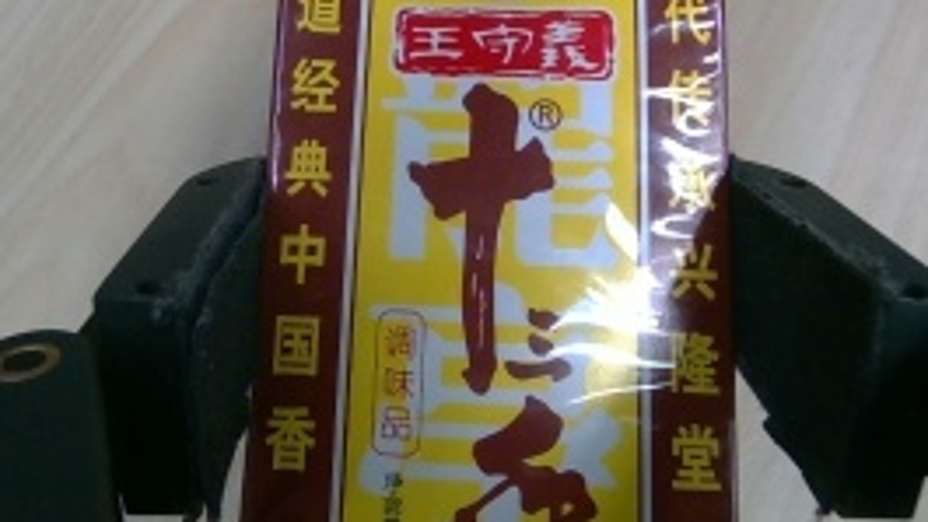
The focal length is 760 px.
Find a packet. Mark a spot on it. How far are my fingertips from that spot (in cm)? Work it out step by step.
Where the fingertips would meet: pixel (488, 215), depth ≈ 11.4 cm
Packet: pixel (492, 429), depth ≈ 8.0 cm
Forward = object depth − fingertip depth = 8.0 − 11.4 = -3.4 cm
Right of the fingertips ≈ -0.2 cm
Down from the fingertips ≈ 2.0 cm
Total distance = √(forward² + right² + down²) = √((-3.4)² + (-0.2)² + 2.0²) = 3.9 cm
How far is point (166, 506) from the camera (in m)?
0.069
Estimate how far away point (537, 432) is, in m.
0.080
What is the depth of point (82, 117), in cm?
18.5
